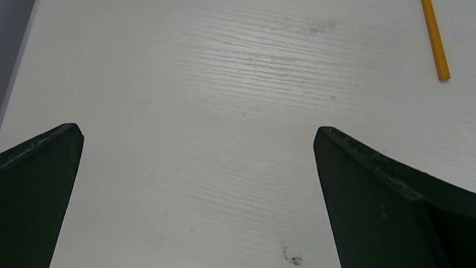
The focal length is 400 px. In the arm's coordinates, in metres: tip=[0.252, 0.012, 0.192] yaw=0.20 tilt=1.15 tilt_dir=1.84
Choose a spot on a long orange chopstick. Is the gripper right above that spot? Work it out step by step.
Long orange chopstick: pixel (429, 13)
Where the gripper would land: (241, 167)
Gap right in the image ≈ 0.157 m
Gap up in the image ≈ 0.120 m
Image right, in the arm's axes = (cos(yaw), sin(yaw)) = (cos(0.20), sin(0.20)) = (0.980, 0.199)
Image up, in the arm's axes = (-sin(yaw), cos(yaw)) = (-0.199, 0.980)
Move = gap right × image right + gap up × image up = 0.157 × (0.980, 0.199) + 0.120 × (-0.199, 0.980) = (0.130, 0.149) m
Goal = tip + move = (0.252, 0.012) + (0.130, 0.149) = (0.382, 0.161) m
Distance to move = √(0.130² + 0.149²) = 0.198 m
Lined up (within 0.02 m)? 0.198 ≥ 0.02, so no
